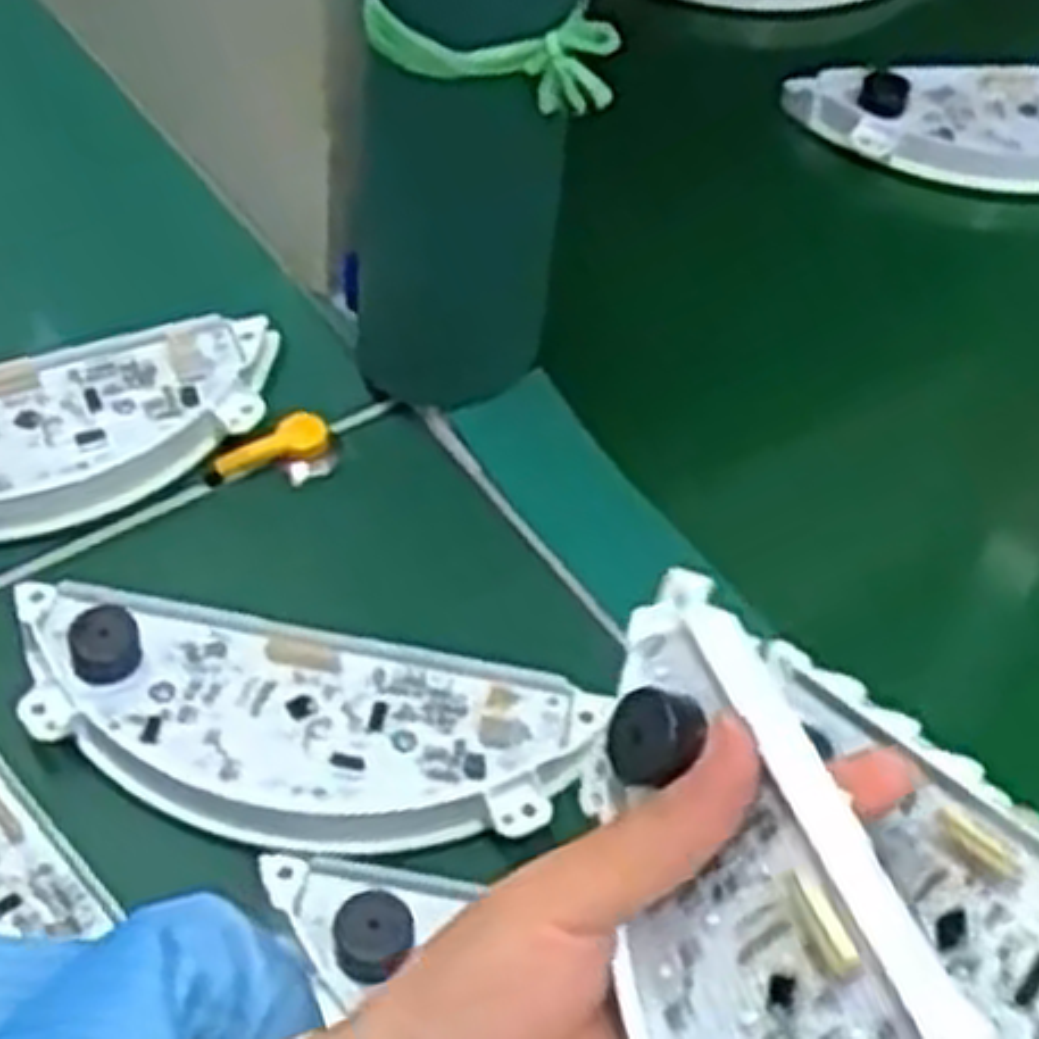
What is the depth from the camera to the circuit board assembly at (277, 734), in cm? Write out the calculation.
Opposite edges: (20, 642), (601, 757)
Real size parallel to the image plane ≈ 16.9 cm
Size in the image = sqrt((601 - 20)^2 + (757 - 642)^2) = 592 px
Focal length ≈ 1770 px
Distance = focal length * real size / size in the image = 1770 * 16.9 / 592 = 50.5 cm
